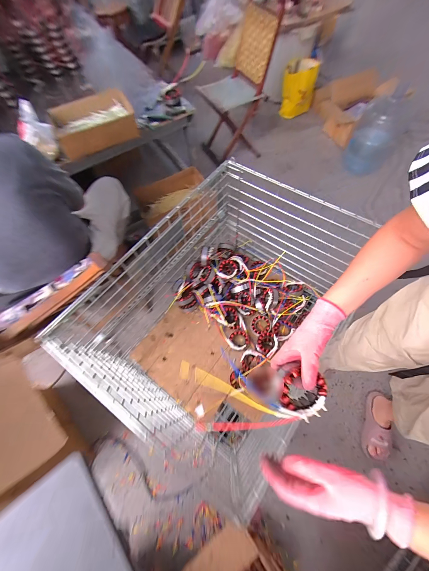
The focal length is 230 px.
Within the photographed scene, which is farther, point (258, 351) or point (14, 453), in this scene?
point (258, 351)

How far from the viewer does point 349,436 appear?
0.97 meters

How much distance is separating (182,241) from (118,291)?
0.994ft

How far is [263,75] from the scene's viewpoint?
1.27 metres

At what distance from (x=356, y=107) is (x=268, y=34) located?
83.3 cm

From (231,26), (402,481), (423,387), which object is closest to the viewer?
(423,387)

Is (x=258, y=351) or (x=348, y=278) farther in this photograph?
(x=258, y=351)

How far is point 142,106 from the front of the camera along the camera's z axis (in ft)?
3.50

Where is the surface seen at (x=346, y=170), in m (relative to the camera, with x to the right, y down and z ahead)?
(0.894, -0.779, 1.561)

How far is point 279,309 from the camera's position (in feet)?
3.37

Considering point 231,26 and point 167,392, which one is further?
point 231,26

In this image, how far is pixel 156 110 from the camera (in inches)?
41.74

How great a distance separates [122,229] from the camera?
1.15m

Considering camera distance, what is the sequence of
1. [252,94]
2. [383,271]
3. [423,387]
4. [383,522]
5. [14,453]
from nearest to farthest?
[383,522] < [383,271] < [14,453] < [423,387] < [252,94]

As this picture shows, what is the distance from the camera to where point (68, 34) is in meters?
1.47

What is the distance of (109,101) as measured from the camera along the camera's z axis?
0.97 meters

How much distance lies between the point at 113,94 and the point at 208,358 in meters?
1.19

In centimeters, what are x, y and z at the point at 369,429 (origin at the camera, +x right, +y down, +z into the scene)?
(62.2, 57.9, 92.7)

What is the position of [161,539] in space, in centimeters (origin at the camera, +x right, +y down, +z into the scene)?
(-19.3, 93.1, 84.2)

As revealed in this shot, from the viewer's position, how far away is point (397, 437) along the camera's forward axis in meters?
0.92

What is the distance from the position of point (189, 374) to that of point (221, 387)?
0.466ft

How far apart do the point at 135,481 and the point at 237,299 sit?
844 mm

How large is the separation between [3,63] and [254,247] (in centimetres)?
168.7
